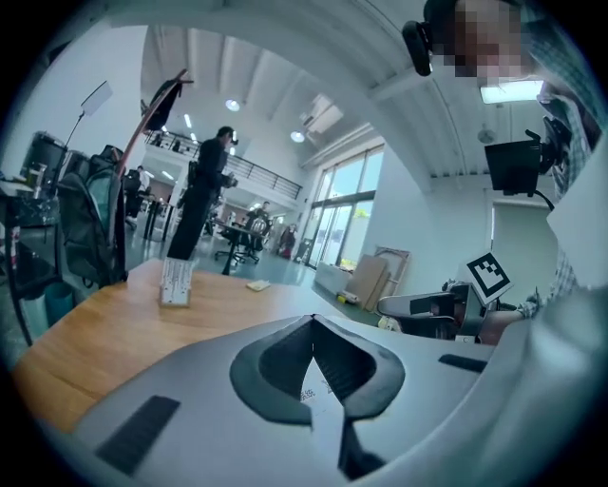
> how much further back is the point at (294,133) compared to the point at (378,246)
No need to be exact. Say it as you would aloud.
One hundred eighty centimetres.
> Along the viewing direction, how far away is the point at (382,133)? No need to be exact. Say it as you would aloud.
One hundred forty-three centimetres.
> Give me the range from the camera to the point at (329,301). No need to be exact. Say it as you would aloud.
Two hundred twenty-eight centimetres.
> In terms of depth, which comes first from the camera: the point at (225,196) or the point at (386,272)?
The point at (386,272).
